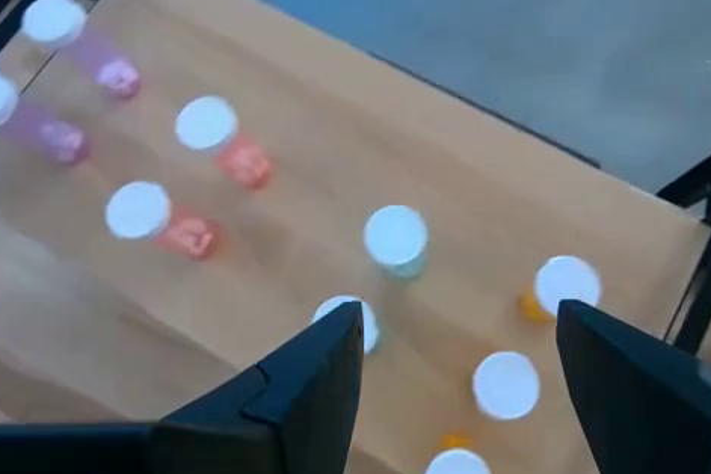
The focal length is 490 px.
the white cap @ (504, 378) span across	1.1 inches
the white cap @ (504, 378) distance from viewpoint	7.8 inches
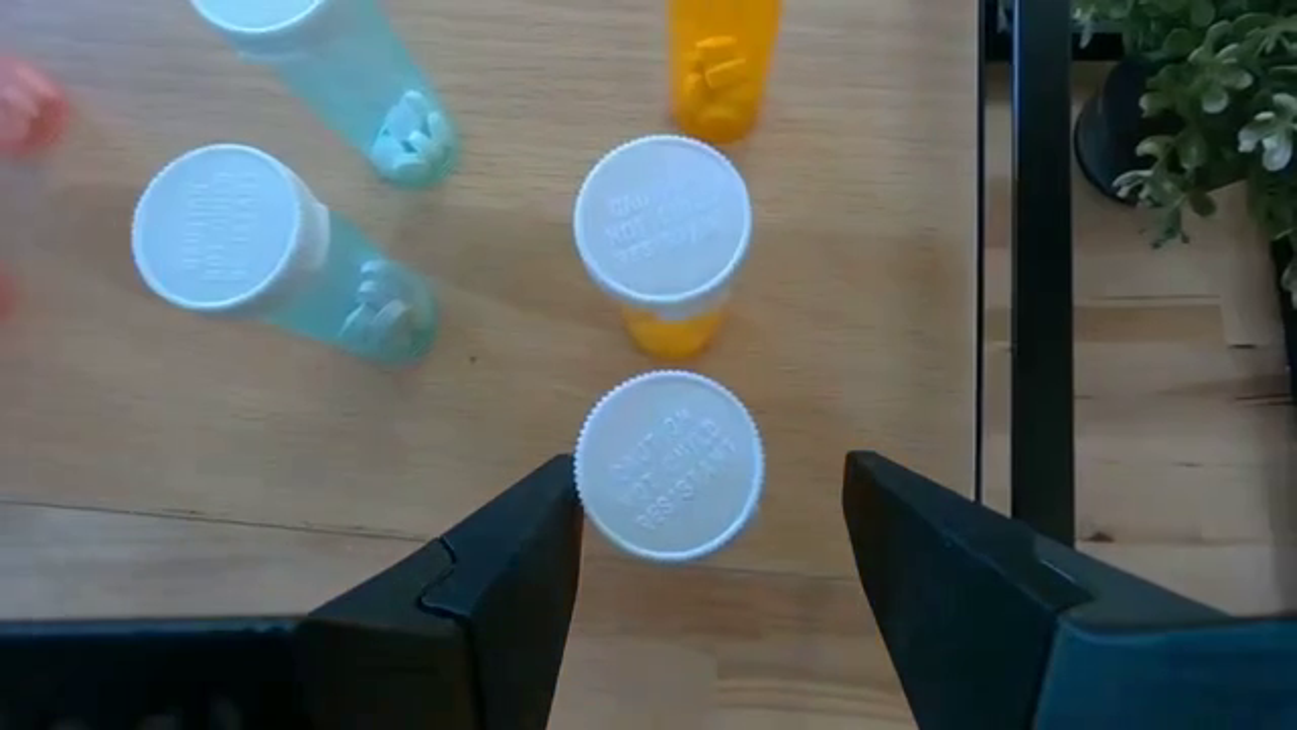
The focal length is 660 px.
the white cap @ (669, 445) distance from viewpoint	3.5 inches
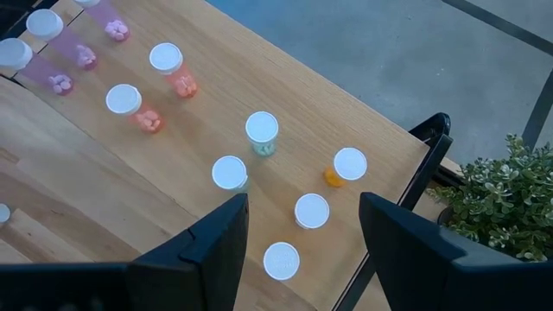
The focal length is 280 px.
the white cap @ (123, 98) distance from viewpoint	9.0 inches
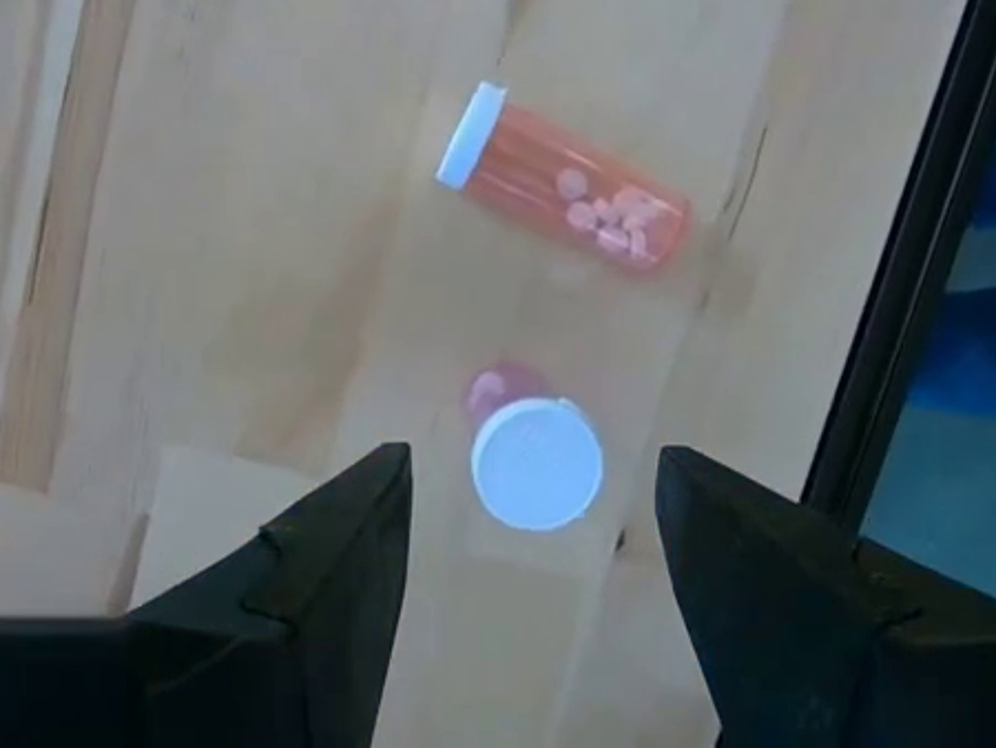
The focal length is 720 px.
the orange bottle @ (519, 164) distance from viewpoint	8.0 inches
